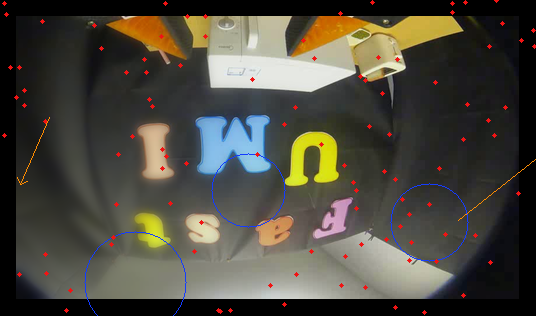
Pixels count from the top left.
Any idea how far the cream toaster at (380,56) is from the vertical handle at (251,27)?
Approx. 50cm
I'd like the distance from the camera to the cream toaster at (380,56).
Approx. 51cm
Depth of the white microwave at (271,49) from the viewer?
Approx. 37cm
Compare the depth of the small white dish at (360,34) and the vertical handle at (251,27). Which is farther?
The small white dish
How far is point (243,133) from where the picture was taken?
Approx. 82cm
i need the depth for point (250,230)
Approx. 96cm
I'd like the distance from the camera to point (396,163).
Approx. 103cm
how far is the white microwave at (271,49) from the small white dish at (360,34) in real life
Approx. 46cm
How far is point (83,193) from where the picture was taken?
Approx. 59cm
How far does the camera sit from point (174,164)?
Approx. 78cm
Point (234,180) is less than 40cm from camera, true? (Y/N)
N
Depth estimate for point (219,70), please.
Approx. 43cm
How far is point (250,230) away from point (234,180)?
Approx. 35cm
